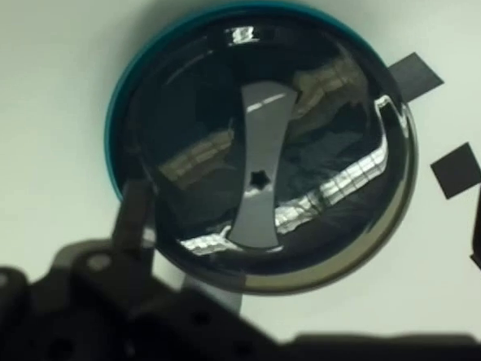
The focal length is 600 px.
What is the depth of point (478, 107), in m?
0.24
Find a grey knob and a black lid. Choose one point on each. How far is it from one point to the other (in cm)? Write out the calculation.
Grey knob: at (264, 156), depth: about 22.7 cm
Black lid: at (194, 107), depth: about 22.4 cm
Offset across the image: about 3.3 cm
Depth offset = 22.7 - 22.4 = 0.3 cm
Distance = sqrt(offset across the image^2 + depth offset^2) = sqrt(3.3^2 + 0.3^2) = 3.3 cm
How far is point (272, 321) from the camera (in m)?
0.29
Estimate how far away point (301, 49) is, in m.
0.21
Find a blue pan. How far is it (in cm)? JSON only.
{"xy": [111, 143], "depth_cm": 23.0}
